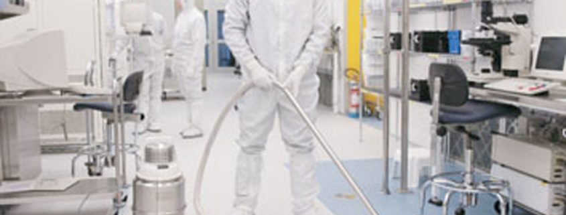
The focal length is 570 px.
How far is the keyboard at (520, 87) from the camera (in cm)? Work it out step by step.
Edge pixels: (483, 86), (557, 84)
True size ≈ 38.4 cm
Apparent size = √((557 − 483)² + (86 − 84)²) = 74 px
Distance = focal length × true size / apparent size = 570 × 38.4 / 74 = 295.8 cm
